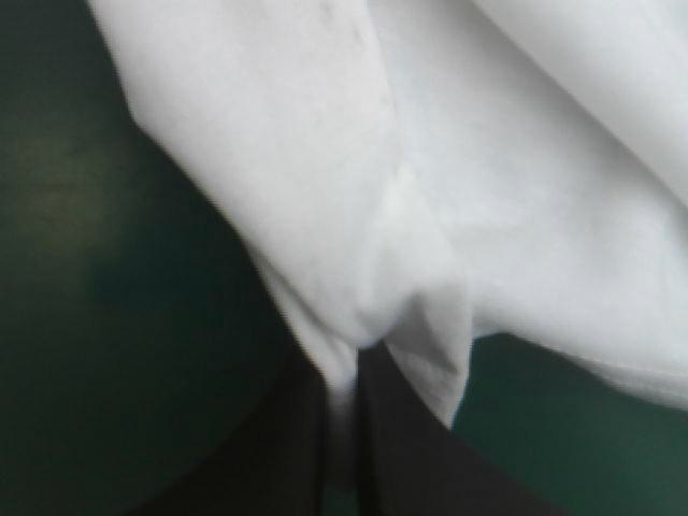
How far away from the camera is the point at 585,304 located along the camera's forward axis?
0.11 m

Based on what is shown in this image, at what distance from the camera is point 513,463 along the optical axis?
127mm

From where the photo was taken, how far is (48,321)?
0.11 m

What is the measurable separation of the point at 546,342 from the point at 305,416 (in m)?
0.06

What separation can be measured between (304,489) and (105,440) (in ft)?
0.25

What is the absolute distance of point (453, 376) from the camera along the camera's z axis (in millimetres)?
115

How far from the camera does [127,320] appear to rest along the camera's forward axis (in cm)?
11.0

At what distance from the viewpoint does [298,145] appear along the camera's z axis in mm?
100

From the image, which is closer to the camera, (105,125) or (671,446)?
(105,125)

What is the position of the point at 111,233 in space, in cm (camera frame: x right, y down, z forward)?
(-4.4, 0.0, 10.4)

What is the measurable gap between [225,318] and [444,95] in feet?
0.21

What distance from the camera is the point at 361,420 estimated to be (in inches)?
3.72

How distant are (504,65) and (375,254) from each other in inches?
1.80

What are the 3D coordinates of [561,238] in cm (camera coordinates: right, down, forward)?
(4.7, 0.1, 11.4)

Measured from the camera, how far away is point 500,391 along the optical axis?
0.12m

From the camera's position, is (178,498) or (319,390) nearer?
(178,498)

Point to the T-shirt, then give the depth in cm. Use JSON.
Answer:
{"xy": [484, 192], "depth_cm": 11.0}
